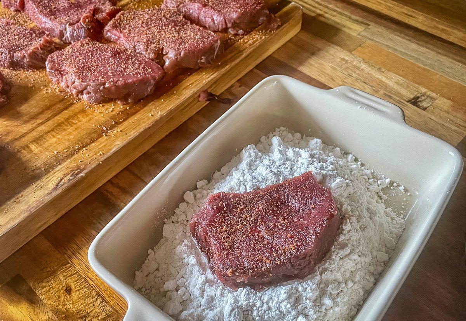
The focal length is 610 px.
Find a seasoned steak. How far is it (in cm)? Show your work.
Pixel: (266, 232)
Opposite edges: (200, 248), (338, 213)
Size in the image = sqrt((338 - 200)^2 + (248 - 213)^2) = 142 px
True size ≈ 9.8 cm
Distance = focal length * true size / size in the image = 610 * 9.8 / 142 = 42.1 cm
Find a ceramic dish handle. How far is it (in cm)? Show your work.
Pixel: (372, 102)
Opposite edges: (333, 88), (403, 116)
Size in the image = sqrt((403 - 333)^2 + (116 - 88)^2) = 75 px
True size ≈ 6.1 cm
Distance = focal length * true size / size in the image = 610 * 6.1 / 75 = 49.6 cm
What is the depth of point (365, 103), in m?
0.496
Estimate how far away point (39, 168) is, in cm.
52.2
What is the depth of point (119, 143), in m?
0.531
